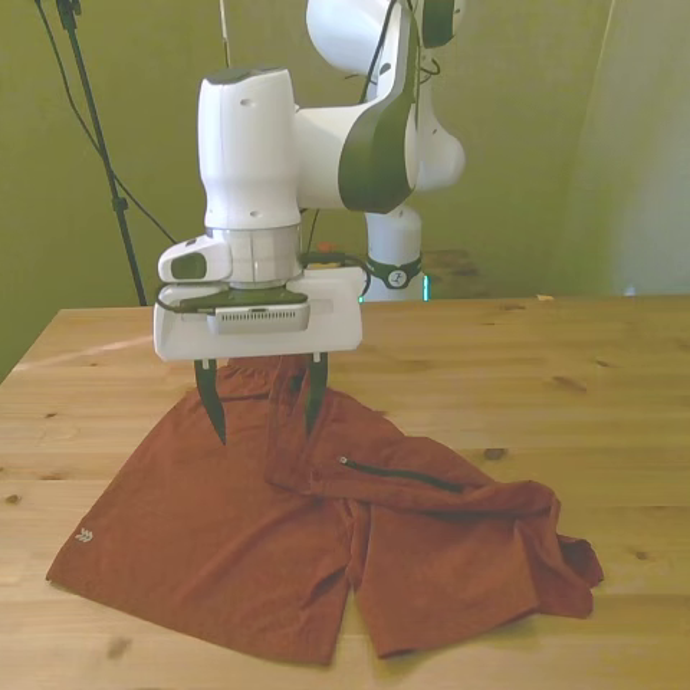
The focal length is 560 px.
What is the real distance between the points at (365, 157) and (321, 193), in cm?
5.9
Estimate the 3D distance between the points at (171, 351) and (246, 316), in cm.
7.9
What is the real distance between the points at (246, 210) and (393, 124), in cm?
15.1
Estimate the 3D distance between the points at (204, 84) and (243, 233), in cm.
12.6
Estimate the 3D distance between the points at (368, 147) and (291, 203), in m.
0.083
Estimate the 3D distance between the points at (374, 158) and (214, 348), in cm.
22.6
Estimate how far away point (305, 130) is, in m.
0.518
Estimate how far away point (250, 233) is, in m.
0.476
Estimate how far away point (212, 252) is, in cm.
48.7
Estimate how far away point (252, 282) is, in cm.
49.3
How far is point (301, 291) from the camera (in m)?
0.524
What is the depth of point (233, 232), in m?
0.478
